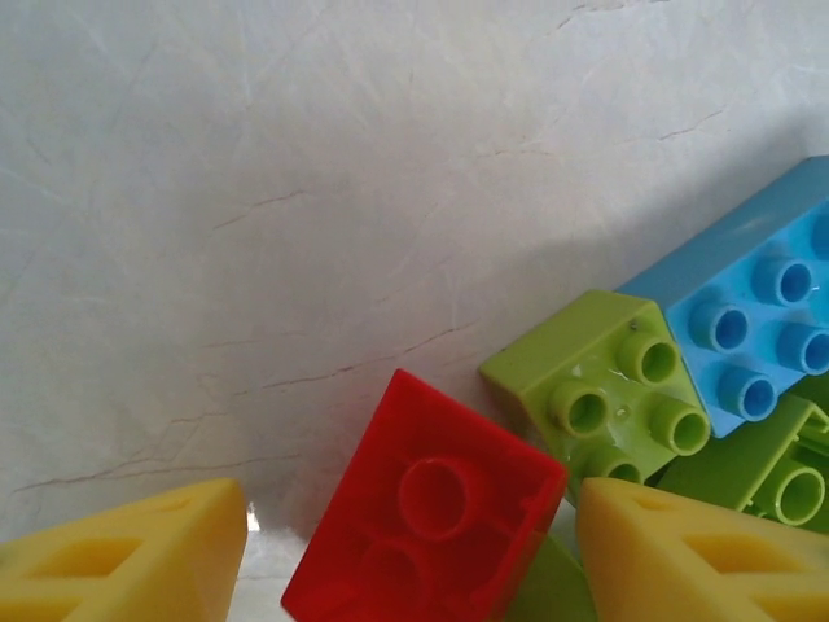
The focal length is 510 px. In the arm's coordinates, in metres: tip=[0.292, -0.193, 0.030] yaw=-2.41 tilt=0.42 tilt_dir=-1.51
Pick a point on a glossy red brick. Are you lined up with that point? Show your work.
Glossy red brick: pixel (428, 518)
Where the gripper would land: (411, 505)
Error right in the image ≈ -0.001 m
Error up in the image ≈ 0.003 m
Image right, in the arm's axes = (cos(yaw), sin(yaw)) = (cos(-2.41), sin(-2.41)) = (-0.744, -0.668)
Image up, in the arm's axes = (-sin(yaw), cos(yaw)) = (0.668, -0.744)
Move = error right × image right + error up × image up = -0.001 × (-0.744, -0.668) + 0.003 × (0.668, -0.744) = (0.003, -0.002) m
Goal = tip + move = (0.292, -0.193) + (0.003, -0.002) = (0.295, -0.195) m
Length of the move = √(0.003² + (-0.002)²) = 0.004 m
Lined up (within 0.02 m)? 0.004 < 0.02, so yes
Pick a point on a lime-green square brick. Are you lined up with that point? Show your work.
Lime-green square brick: pixel (596, 395)
Where the gripper would land: (411, 505)
Error right in the image ≈ 0.031 m
Error up in the image ≈ 0.021 m
Image right, in the arm's axes = (cos(yaw), sin(yaw)) = (cos(-2.41), sin(-2.41)) = (-0.744, -0.668)
Image up, in the arm's axes = (-sin(yaw), cos(yaw)) = (0.668, -0.744)
Move = error right × image right + error up × image up = 0.031 × (-0.744, -0.668) + 0.021 × (0.668, -0.744) = (-0.009, -0.036) m
Goal = tip + move = (0.292, -0.193) + (-0.009, -0.036) = (0.283, -0.229) m
Length of the move = √((-0.009)² + (-0.036)²) = 0.037 m
Lined up (within 0.02 m)? 0.037 ≥ 0.02, so no
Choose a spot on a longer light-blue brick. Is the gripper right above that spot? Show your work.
Longer light-blue brick: pixel (751, 318)
Where the gripper would land: (411, 505)
Error right in the image ≈ 0.067 m
Error up in the image ≈ 0.033 m
Image right, in the arm's axes = (cos(yaw), sin(yaw)) = (cos(-2.41), sin(-2.41)) = (-0.744, -0.668)
Image up, in the arm's axes = (-sin(yaw), cos(yaw)) = (0.668, -0.744)
Move = error right × image right + error up × image up = 0.067 × (-0.744, -0.668) + 0.033 × (0.668, -0.744) = (-0.028, -0.069) m
Goal = tip + move = (0.292, -0.193) + (-0.028, -0.069) = (0.264, -0.262) m
Length of the move = √((-0.028)² + (-0.069)²) = 0.074 m
Lined up (within 0.02 m)? 0.074 ≥ 0.02, so no
